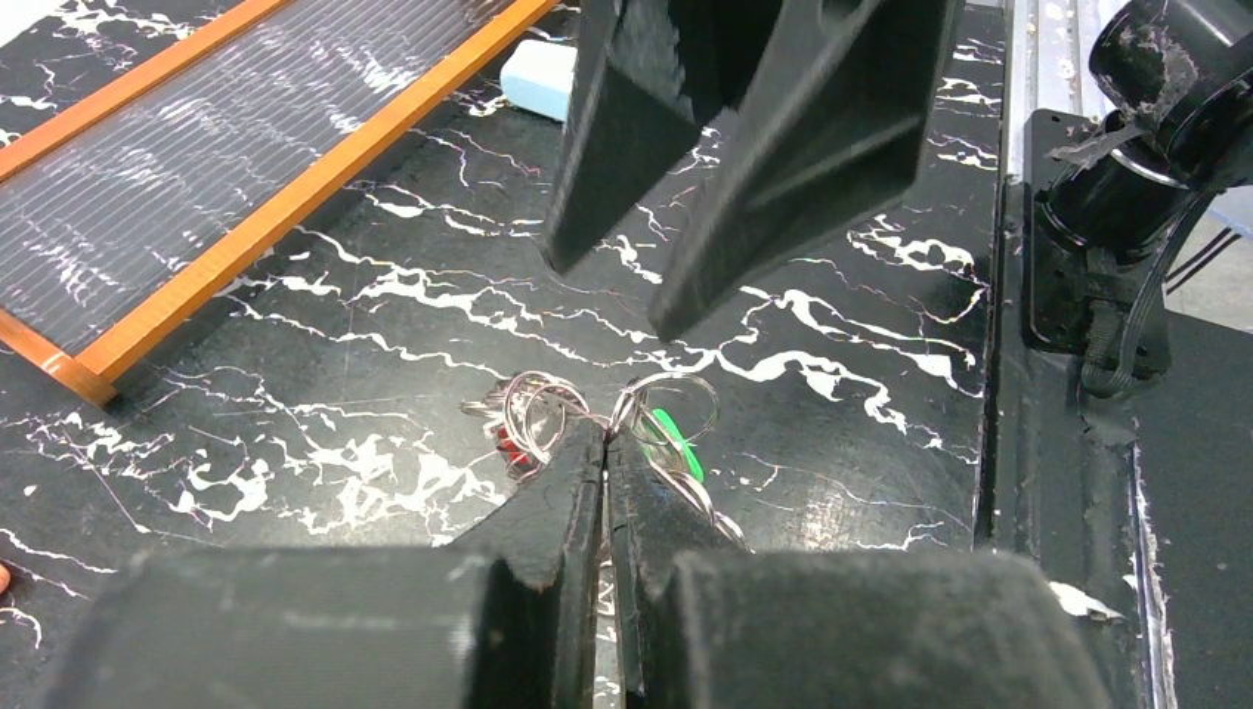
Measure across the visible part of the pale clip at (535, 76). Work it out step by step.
True size ~ 4.5 cm
Edge pixels: (530, 111), (542, 42)
Size in the image = sqrt((542 - 530)**2 + (111 - 42)**2) = 70 px
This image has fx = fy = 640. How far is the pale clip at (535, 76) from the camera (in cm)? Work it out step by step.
Depth = focal length * true size / size in the image = 640 * 4.5 / 70 = 41.1 cm
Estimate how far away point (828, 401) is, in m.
0.319
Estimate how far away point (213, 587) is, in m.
0.032
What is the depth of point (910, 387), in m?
0.324
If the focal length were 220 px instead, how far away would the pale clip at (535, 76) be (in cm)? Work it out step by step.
Depth = focal length * true size / size in the image = 220 * 4.5 / 70 = 14.1 cm
